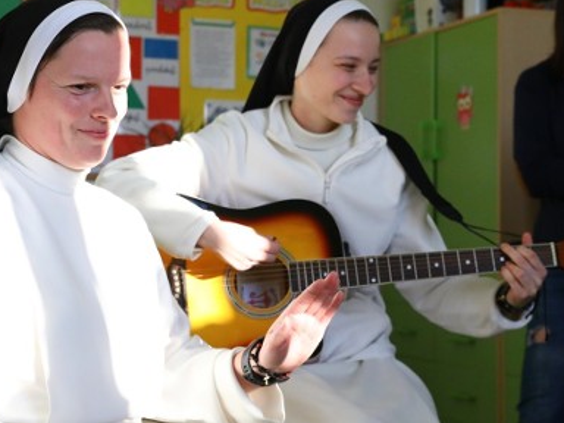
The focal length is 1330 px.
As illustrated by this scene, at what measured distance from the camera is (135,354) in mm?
2120

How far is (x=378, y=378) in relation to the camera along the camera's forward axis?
118 inches

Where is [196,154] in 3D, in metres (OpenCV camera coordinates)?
(-0.21, -0.14, 3.17)

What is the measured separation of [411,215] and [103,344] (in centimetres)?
132

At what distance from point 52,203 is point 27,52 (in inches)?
9.5

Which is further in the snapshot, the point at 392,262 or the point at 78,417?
the point at 392,262

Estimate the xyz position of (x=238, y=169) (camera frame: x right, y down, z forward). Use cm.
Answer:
(-10, -10, 319)

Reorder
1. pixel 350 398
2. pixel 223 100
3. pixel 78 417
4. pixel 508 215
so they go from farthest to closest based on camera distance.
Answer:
1. pixel 223 100
2. pixel 508 215
3. pixel 350 398
4. pixel 78 417

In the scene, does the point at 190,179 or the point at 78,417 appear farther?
the point at 190,179

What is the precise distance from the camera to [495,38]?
526cm

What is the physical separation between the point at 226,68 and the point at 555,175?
113 inches

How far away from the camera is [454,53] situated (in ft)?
18.4

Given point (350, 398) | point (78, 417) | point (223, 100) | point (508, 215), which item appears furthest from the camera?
point (223, 100)

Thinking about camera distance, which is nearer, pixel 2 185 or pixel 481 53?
pixel 2 185

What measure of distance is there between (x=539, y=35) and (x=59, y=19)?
3.50 m

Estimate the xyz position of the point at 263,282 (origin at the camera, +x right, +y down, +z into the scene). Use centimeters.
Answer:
(-4, 17, 308)

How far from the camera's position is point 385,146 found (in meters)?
3.22

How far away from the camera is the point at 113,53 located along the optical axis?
7.02 ft

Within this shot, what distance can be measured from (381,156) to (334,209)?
0.18 m

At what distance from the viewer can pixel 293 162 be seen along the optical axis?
10.4 feet

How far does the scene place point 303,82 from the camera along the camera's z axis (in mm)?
3152

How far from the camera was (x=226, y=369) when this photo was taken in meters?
2.30

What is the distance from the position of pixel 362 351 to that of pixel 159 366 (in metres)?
0.95
